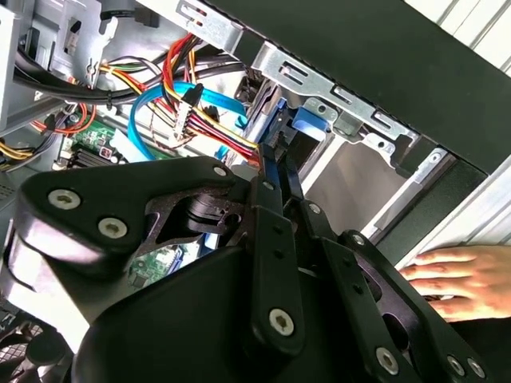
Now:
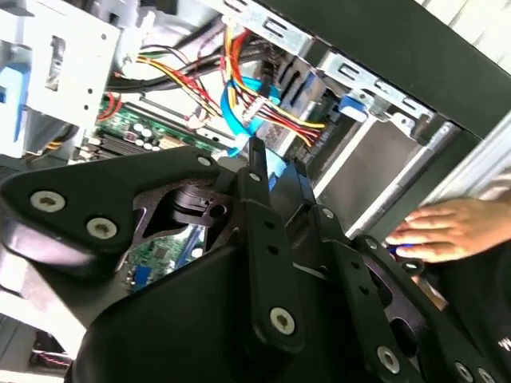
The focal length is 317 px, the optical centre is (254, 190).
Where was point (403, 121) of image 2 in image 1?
[380, 145]
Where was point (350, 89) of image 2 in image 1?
[305, 99]
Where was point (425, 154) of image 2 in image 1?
[409, 189]
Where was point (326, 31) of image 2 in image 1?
[256, 18]
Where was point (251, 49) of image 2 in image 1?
[220, 60]
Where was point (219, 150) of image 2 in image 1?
hidden
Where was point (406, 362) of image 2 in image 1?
on the gripper
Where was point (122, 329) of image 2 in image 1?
on the gripper
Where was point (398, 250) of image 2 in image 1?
hidden
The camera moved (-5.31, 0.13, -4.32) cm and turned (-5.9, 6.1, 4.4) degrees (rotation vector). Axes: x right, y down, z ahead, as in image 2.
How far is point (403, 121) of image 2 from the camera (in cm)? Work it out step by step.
Match in image 1: (380, 145)
Lens distortion: small
Without the rotation = (380, 145) rotated by (5.9, -6.1, -4.4) degrees = (340, 105)
Parallax in x = 340 - 403 = -63 px
Pixels from centre = 340 - 254 = 86 px
Depth = (focal length * move right - pixels from centre * move ahead) / parallax = (317 * (-5.31) - 86 * (-4.32)) / (-63) = (-1683.27 - (-371.52)) / (-63) = -1311.75 / (-63) = 20.8 cm
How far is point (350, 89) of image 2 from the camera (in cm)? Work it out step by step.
Match in image 1: (305, 99)
Lens distortion: small
Without the rotation = (305, 99) rotated by (5.9, -6.1, -4.4) degrees = (263, 61)
Parallax in x = 263 - 350 = -87 px
Pixels from centre = 263 - 254 = 9 px
Depth = (focal length * move right - pixels from centre * move ahead) / parallax = (317 * (-5.31) - 9 * (-4.32)) / (-87) = (-1683.27 - (-38.88)) / (-87) = -1644.39 / (-87) = 18.9 cm
